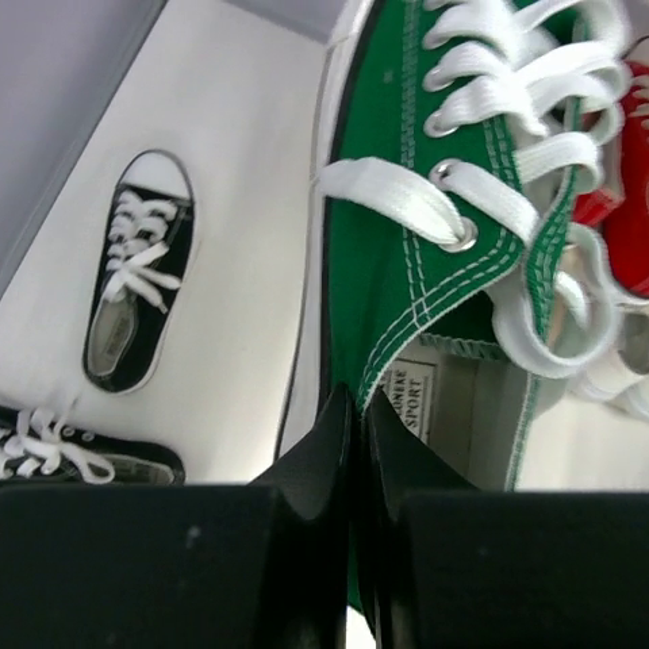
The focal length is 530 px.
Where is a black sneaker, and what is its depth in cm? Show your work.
Location: (149, 229)
Opposite edges: (101, 265), (182, 280)
Apparent size = √((182 - 101)² + (280 - 265)²) = 82 px
Actual size ≈ 7.2 cm
Depth = focal length × actual size / apparent size = 530 × 7.2 / 82 = 46.5 cm
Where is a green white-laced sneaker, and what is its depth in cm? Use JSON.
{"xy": [456, 161], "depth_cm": 15.9}
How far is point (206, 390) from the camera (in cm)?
53.1
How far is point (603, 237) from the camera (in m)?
0.369
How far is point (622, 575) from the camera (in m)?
0.031
